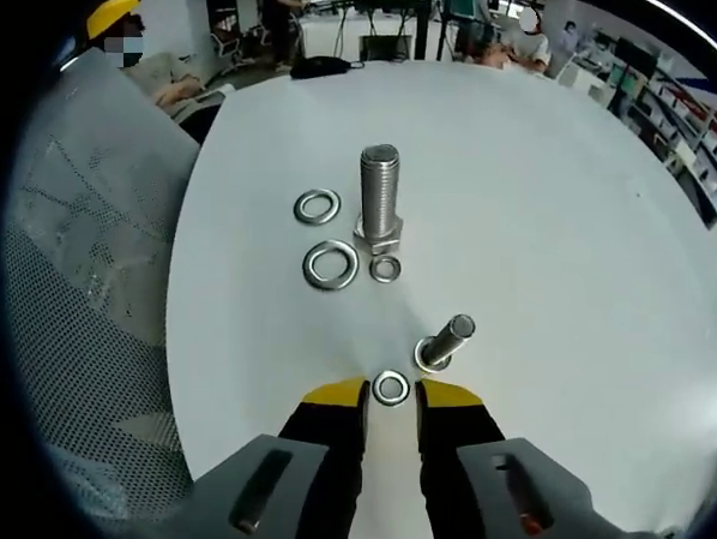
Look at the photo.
### camera to point (369,262) distance pls
Give it in m. Tell me briefly.
It's 0.160 metres away.

### Estimate, in the real 3D scene, the distance from point (381,280) to the white table seen at (554,197). Give it in m. Tell me briefly.
I'd say 0.191 metres.

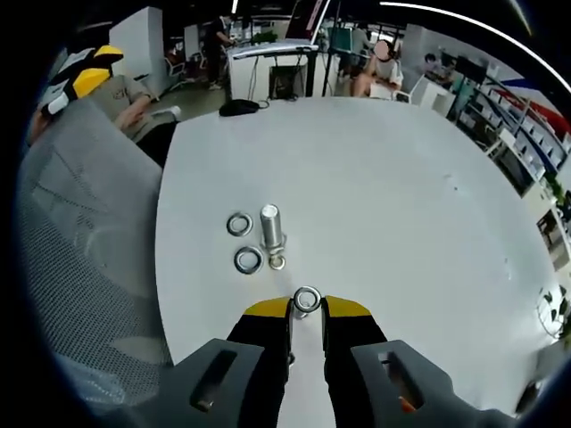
### camera to point (205,237) distance pls
Give it in m. Tell me briefly.
It's 0.230 metres away.

### Estimate, in the real 3D scene, the distance from the short metal cylinder seen at (270,228) to the small metal washer seen at (307,299). Give it in m. Tell me briefly.
I'd say 0.085 metres.

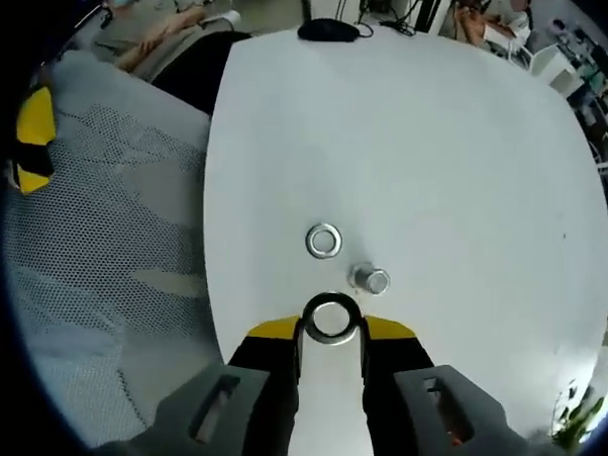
### camera to the threaded stud seen at (371,280) distance pls
Give it in m. Tell me briefly.
It's 0.143 metres away.

### Estimate, in the real 3D scene, the distance from the threaded stud seen at (371,280) to point (256,253). Give it in m. Tell me briefly.
I'd say 0.130 metres.

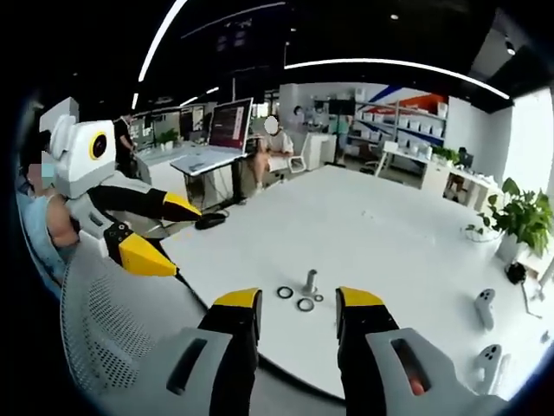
### camera to the white table seen at (381,234) distance pls
Give it in m. Tell me briefly.
It's 0.551 metres away.

### Estimate, in the real 3D scene, the distance from point (414,83) to the white table seen at (381,234). Give it in m. Tell me briefly.
I'd say 5.438 metres.

